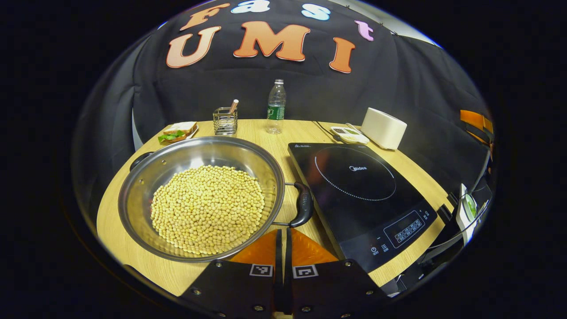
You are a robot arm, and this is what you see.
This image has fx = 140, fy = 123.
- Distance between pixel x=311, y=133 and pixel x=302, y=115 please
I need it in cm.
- 29.0cm
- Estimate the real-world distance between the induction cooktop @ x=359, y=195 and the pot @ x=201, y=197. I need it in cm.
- 27.7cm
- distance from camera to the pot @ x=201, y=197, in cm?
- 21.8cm
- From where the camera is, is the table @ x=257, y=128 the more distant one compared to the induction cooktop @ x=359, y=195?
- yep
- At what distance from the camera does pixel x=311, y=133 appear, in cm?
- 57.7cm
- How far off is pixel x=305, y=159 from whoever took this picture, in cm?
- 29.6cm
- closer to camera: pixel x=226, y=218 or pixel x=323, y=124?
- pixel x=226, y=218
